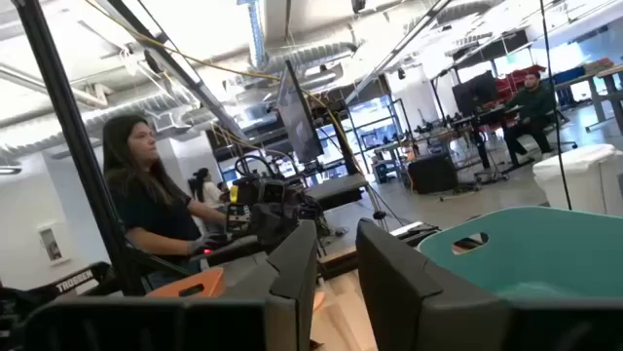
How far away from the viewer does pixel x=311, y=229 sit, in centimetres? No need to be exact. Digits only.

10

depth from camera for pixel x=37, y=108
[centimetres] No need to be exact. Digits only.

369

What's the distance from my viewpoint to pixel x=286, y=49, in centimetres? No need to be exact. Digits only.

476

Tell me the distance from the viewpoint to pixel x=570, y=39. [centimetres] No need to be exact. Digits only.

464

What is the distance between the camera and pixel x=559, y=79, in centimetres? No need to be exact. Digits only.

445

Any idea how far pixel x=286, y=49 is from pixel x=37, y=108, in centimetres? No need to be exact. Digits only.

325

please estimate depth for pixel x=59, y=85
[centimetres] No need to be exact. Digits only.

71

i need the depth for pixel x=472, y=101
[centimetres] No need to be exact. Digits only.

450

